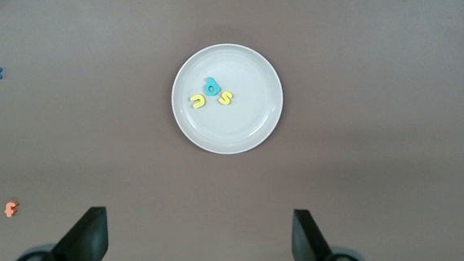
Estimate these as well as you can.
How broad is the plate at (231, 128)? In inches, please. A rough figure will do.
Somewhere near 8 inches.
